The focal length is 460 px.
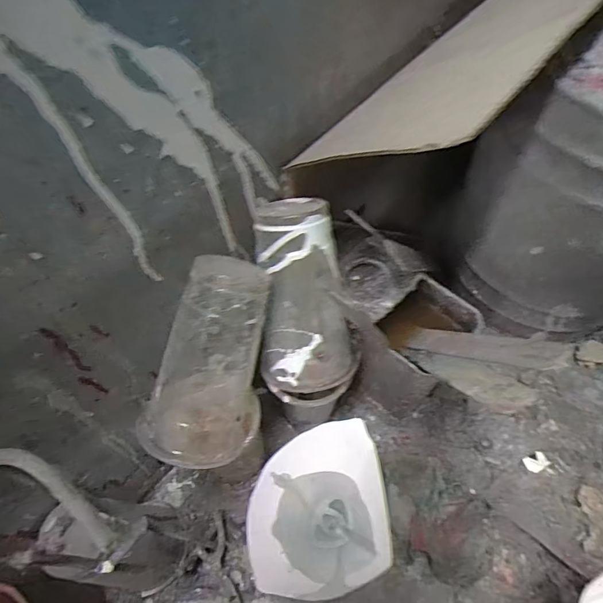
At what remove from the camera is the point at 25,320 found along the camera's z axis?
0.901 feet

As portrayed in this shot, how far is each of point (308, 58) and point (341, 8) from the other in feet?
0.137

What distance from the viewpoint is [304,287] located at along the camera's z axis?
0.375 m

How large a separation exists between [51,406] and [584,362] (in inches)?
24.09

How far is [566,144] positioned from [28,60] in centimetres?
39.1

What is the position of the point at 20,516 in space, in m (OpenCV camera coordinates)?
(-0.236, 0.181, 0.386)

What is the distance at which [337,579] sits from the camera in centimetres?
34.9

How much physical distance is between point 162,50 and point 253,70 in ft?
0.257

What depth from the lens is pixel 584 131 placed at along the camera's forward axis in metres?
0.368

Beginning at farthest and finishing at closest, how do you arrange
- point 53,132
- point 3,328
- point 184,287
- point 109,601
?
1. point 109,601
2. point 184,287
3. point 3,328
4. point 53,132

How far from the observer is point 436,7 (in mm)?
440

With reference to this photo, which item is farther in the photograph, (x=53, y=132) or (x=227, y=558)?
(x=227, y=558)

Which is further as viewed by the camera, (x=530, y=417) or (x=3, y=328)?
(x=530, y=417)

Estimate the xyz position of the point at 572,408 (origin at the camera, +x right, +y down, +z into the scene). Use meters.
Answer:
(0.337, 0.133, 0.571)

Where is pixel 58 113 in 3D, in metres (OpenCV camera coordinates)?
(-0.118, -0.091, 0.224)

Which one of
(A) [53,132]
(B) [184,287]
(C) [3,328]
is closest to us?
(A) [53,132]

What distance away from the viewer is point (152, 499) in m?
0.531

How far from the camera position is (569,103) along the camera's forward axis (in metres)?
0.365

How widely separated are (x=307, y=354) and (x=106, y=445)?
20.4 cm

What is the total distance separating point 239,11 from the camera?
0.902 ft

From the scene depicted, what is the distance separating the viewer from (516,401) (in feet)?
1.056

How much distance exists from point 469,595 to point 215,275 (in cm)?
43.6

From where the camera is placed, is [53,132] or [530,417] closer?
[53,132]
